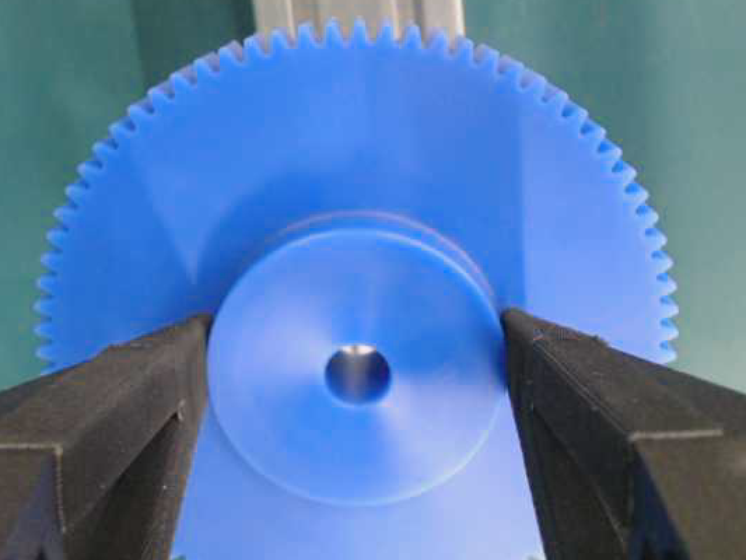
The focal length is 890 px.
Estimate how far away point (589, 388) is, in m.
0.116
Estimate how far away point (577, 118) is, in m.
0.161
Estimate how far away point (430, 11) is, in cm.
25.9
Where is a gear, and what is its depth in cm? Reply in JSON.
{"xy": [353, 196], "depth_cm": 16.7}
